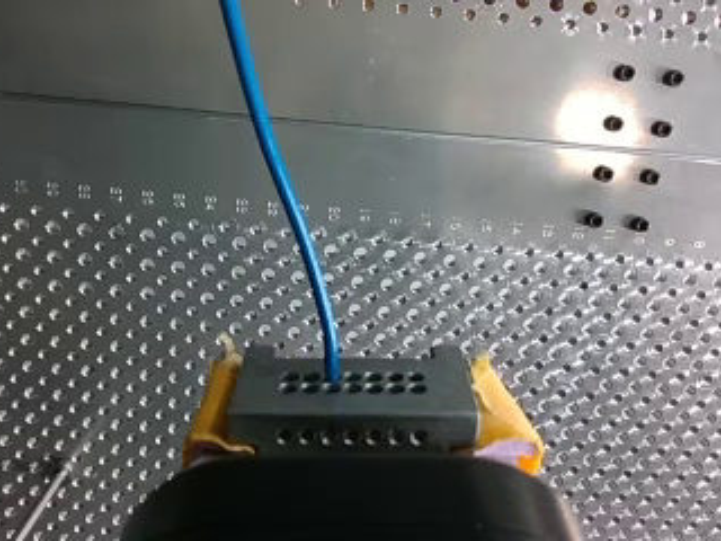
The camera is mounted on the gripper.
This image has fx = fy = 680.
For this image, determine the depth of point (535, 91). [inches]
About 16.6 in from the camera.
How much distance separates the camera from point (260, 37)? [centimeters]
40.8 cm from the camera.
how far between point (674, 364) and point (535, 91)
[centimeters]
~21.5 cm
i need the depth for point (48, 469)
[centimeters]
Roughly 48.5 cm.
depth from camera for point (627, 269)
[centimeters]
Depth: 45.8 cm.
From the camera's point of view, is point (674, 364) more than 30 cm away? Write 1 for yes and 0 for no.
1
